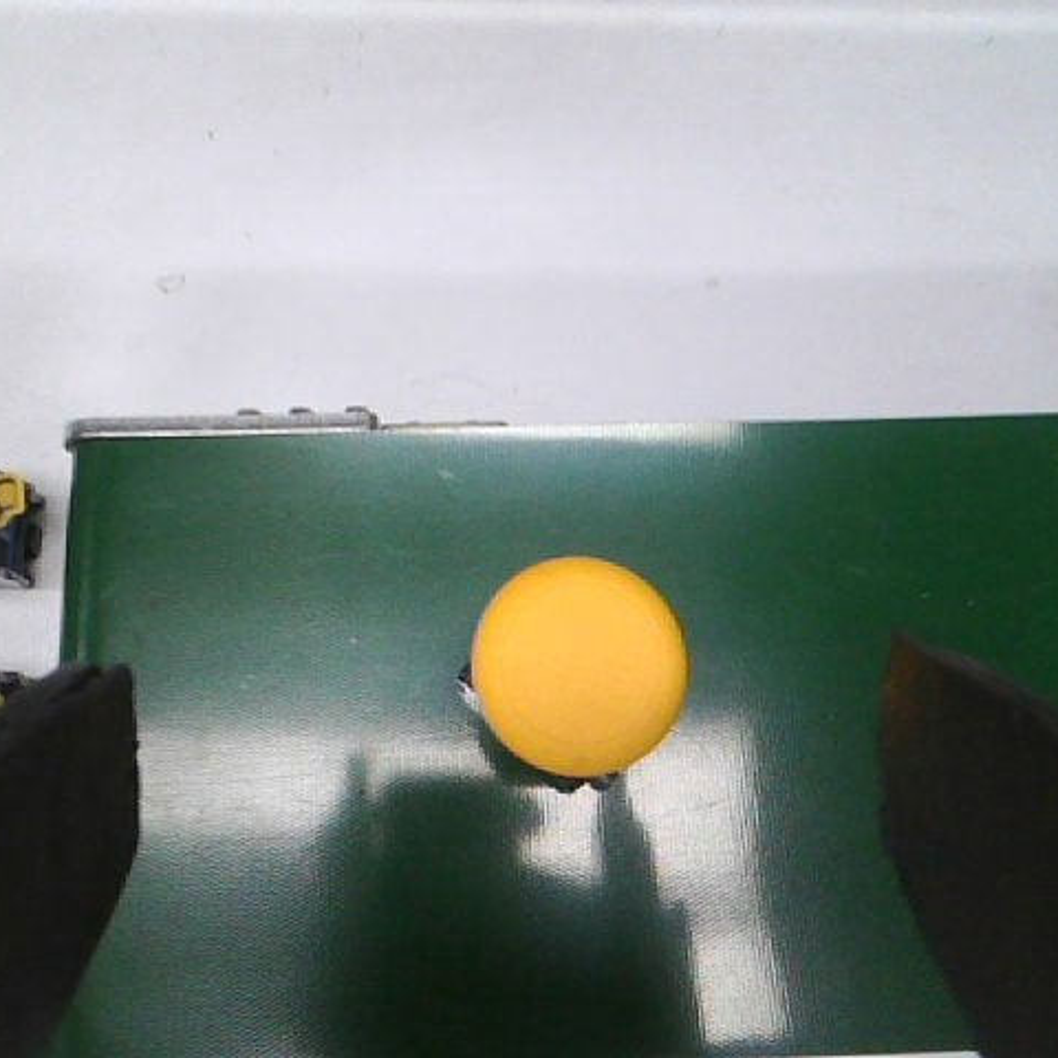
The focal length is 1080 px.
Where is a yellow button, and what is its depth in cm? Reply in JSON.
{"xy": [578, 644], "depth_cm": 16.2}
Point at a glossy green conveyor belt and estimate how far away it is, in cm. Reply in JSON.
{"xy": [349, 891], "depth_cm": 24.3}
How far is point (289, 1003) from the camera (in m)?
0.24
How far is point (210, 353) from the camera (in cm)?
35.1
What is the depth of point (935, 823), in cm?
9.4
